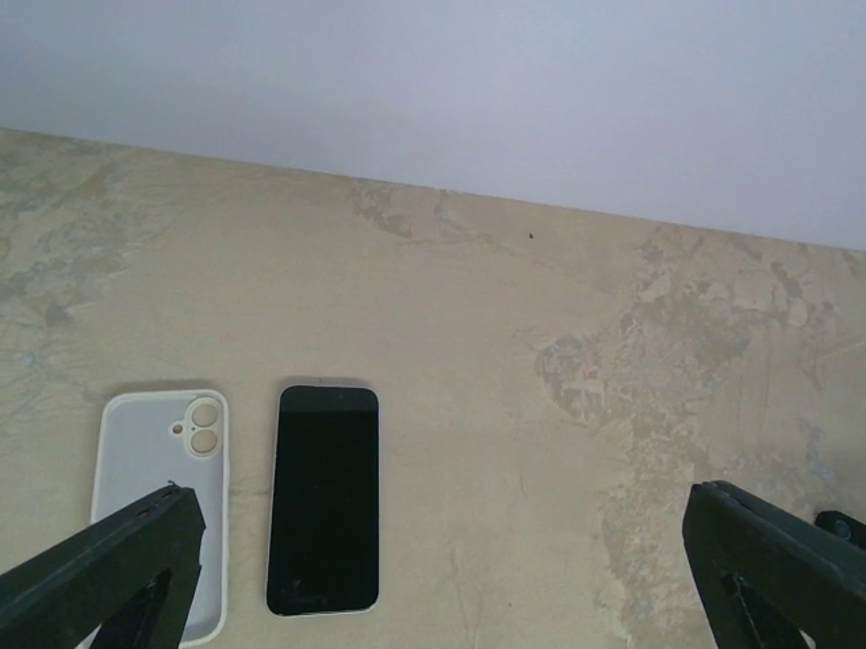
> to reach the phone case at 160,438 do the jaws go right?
No
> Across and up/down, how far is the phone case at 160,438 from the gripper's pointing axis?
181 mm to the left, then 140 mm down
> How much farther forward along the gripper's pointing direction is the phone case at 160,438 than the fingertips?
202 mm
